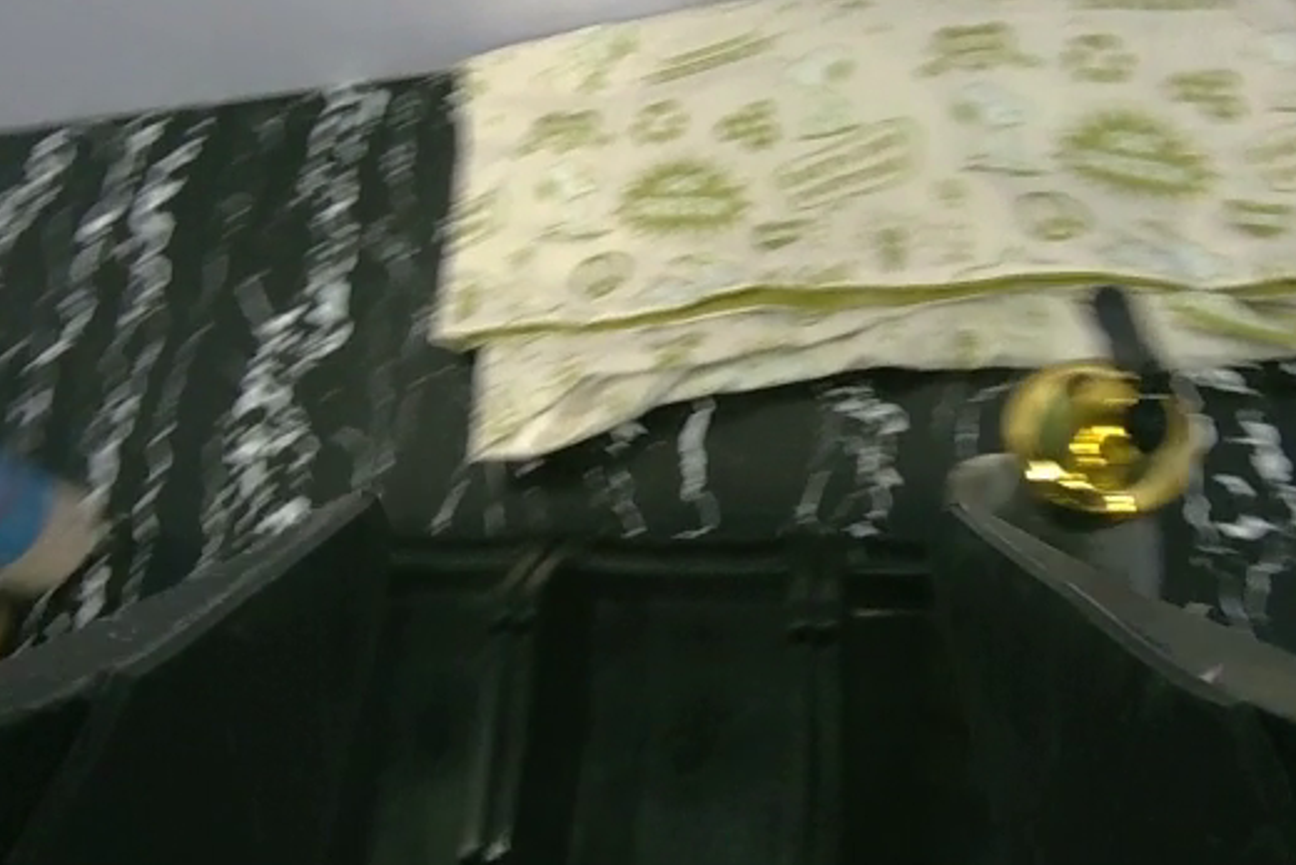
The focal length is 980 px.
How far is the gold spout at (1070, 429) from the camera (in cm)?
18.9
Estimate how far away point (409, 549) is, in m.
0.462
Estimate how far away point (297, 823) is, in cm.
11.4
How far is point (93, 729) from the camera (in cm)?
7.5
